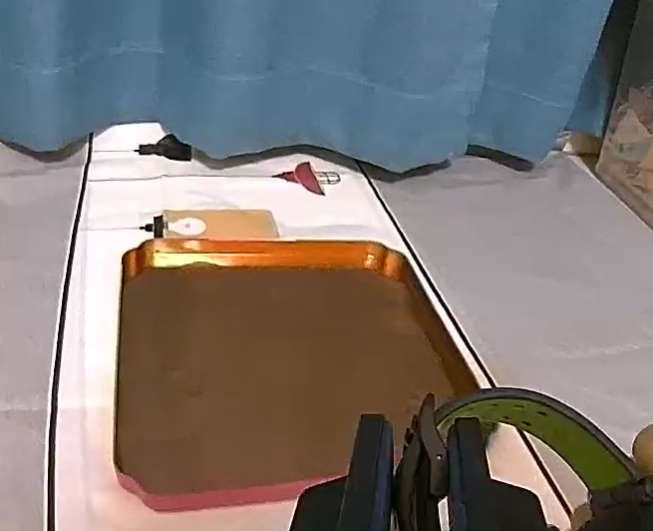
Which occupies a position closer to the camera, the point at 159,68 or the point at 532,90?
the point at 159,68

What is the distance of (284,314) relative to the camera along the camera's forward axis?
1.624 ft

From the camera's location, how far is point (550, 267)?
1.968 ft

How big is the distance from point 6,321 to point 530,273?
1.586 ft

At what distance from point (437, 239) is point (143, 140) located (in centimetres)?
36.8

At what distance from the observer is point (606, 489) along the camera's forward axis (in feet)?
0.39

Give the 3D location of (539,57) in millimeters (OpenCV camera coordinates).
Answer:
(252, -255, 682)

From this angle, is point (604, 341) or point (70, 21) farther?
point (70, 21)

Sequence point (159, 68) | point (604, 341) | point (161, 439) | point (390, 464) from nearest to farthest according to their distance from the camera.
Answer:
point (390, 464)
point (161, 439)
point (604, 341)
point (159, 68)

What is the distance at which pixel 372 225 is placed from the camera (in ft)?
2.05

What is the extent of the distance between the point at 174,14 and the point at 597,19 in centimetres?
48.4

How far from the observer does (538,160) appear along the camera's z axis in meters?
0.77

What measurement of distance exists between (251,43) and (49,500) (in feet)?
1.49

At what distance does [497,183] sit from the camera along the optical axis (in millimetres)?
748

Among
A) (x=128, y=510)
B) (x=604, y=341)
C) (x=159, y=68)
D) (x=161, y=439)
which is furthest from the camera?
(x=159, y=68)

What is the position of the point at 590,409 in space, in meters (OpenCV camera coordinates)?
(0.205, 0.114, 0.440)

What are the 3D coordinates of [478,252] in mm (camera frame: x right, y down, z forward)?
(154, -14, 612)

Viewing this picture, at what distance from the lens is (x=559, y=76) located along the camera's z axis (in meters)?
0.69

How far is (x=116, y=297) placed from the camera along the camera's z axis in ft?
1.58

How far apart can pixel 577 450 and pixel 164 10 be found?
0.63 m

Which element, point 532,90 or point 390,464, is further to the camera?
point 532,90

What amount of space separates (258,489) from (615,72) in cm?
73.2

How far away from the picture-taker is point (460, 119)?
2.199 feet
